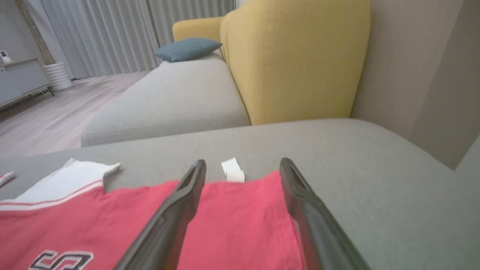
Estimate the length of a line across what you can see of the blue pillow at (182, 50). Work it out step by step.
Physical size ≈ 54.0 cm
Endpoints: (158, 57), (217, 42)
Size in pixels = √((217 − 158)² + (57 − 42)²) = 61 px
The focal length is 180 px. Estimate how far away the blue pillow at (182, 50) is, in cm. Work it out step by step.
Depth = focal length × physical size ÷ size in pixels = 180 × 54.0 ÷ 61 = 159.3 cm
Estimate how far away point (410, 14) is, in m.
0.370
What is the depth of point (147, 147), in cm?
38.3
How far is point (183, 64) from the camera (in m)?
1.276
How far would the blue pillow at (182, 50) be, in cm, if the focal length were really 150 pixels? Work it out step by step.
Depth = focal length × physical size ÷ size in pixels = 150 × 54.0 ÷ 61 = 132.8 cm
